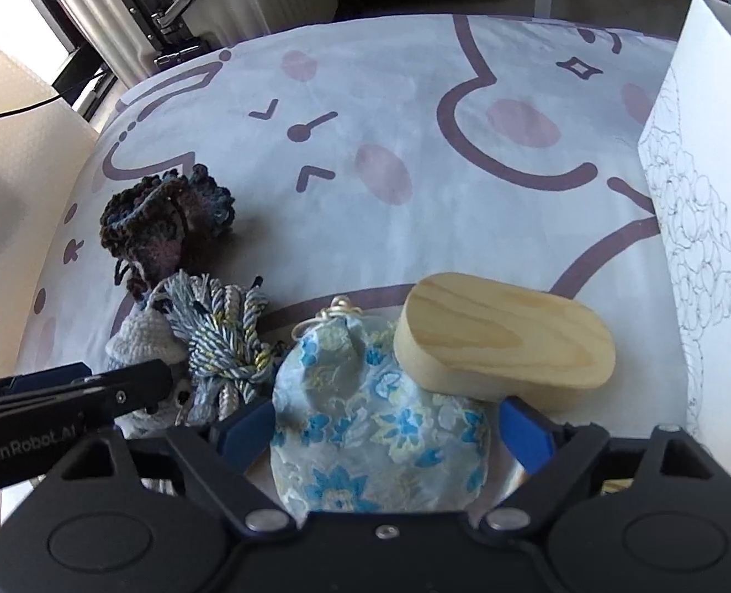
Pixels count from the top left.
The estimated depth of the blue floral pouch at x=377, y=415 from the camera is 15.5 centimetres.
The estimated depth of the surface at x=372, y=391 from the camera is 16.2 centimetres.
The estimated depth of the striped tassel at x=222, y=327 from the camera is 17.5 centimetres.
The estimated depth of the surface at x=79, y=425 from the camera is 9.6 centimetres.
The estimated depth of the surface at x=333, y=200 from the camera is 23.2 centimetres.
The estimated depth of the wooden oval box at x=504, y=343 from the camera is 14.4 centimetres.
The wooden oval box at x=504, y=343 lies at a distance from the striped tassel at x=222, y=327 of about 11.9 centimetres.
